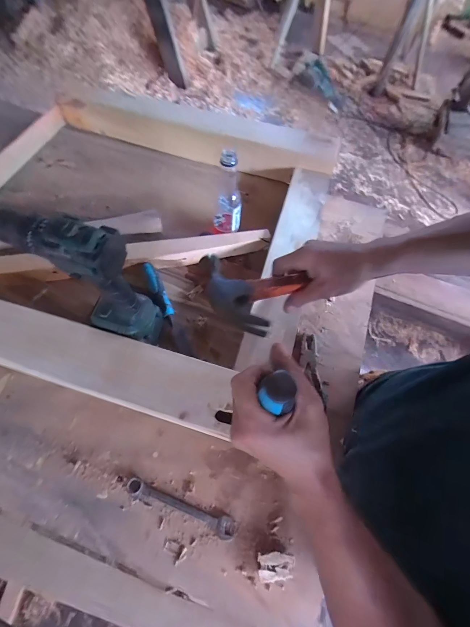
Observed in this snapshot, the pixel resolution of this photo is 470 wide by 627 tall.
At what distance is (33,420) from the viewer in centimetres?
47.5

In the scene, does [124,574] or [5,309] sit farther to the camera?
[5,309]

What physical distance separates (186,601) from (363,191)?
235.3 centimetres

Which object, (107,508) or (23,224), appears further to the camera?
(107,508)

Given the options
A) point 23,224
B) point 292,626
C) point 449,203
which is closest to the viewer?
point 23,224

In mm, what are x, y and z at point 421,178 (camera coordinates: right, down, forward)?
(1404, -1014, 2179)

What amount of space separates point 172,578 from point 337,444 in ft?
0.987

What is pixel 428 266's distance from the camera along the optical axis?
35.1 cm

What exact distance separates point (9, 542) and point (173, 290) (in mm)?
462

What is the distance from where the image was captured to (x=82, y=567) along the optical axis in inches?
16.12

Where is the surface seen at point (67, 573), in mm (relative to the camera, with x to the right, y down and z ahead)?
(-232, 361, 402)

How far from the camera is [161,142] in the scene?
0.797 m

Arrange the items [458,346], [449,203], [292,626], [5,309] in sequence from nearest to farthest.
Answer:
[292,626] < [5,309] < [458,346] < [449,203]

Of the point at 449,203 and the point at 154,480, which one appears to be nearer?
the point at 154,480

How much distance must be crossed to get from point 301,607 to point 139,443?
0.315 m

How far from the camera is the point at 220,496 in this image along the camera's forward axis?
1.425 feet

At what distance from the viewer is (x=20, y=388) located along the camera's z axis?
496mm

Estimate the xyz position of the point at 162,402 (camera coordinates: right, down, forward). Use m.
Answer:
(-0.103, 0.126, 0.411)

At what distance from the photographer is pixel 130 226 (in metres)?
0.647

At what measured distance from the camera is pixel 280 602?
385mm

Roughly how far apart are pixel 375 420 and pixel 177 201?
2.130 ft

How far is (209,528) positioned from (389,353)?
1.329 m

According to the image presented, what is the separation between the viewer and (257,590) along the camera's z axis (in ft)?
1.271
